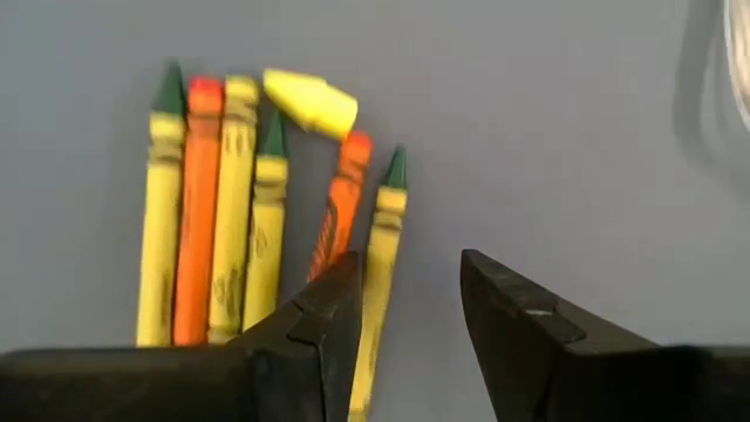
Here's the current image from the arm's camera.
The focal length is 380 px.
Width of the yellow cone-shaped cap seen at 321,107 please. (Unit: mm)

I'd estimate 14 mm.

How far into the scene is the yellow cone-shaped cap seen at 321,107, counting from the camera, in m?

0.101 m or so.

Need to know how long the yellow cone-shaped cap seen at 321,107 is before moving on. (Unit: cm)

I'd put the yellow cone-shaped cap seen at 321,107 at 2.5 cm.

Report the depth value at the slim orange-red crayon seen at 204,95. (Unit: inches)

About 3.8 in.

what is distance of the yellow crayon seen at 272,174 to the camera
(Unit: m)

Roughly 0.102 m from the viewpoint.

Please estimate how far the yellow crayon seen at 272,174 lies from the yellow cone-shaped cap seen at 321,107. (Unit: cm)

The distance is about 2.2 cm.

